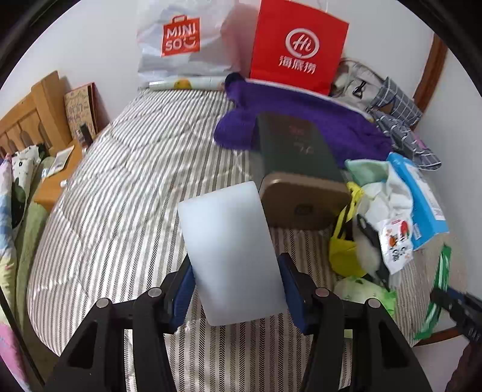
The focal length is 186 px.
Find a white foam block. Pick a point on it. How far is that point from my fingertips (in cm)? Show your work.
Where the fingertips would meet: at (237, 257), depth ≈ 13.1 cm
White foam block: at (232, 250), depth ≈ 9.5 cm
Ahead = object depth − fingertip depth = 9.5 − 13.1 = -3.6 cm
Right of the fingertips ≈ -0.3 cm
Down from the fingertips ≈ -1.3 cm
Distance = √(ahead² + right² + down²) = √((-3.6)² + (-0.3)² + (-1.3)²) = 3.8 cm
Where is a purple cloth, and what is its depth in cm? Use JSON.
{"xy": [346, 129], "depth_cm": 33.5}
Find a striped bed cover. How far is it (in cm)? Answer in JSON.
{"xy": [126, 187], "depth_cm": 18.7}
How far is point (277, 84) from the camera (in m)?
0.35
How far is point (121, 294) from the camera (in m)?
0.12
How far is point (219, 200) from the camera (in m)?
0.10
